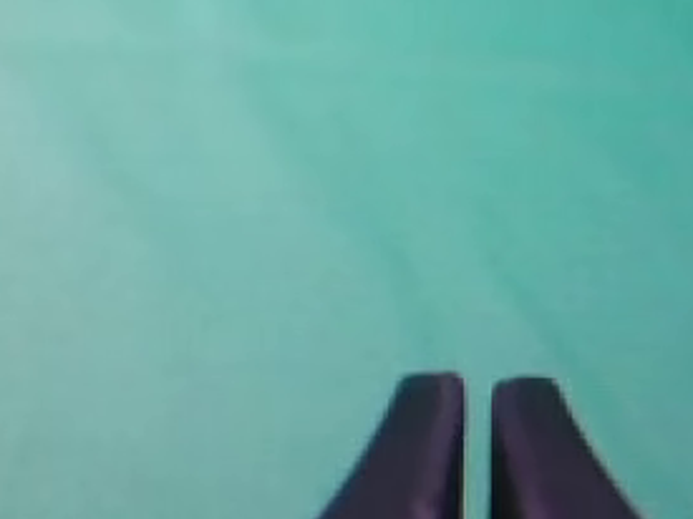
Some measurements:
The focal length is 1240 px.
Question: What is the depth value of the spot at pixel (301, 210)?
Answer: 336 mm

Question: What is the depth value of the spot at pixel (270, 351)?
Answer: 301 mm

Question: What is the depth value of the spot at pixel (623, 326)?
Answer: 305 mm

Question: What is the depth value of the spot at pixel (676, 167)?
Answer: 349 mm

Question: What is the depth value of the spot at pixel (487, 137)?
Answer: 360 mm

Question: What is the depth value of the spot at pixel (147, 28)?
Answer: 399 mm

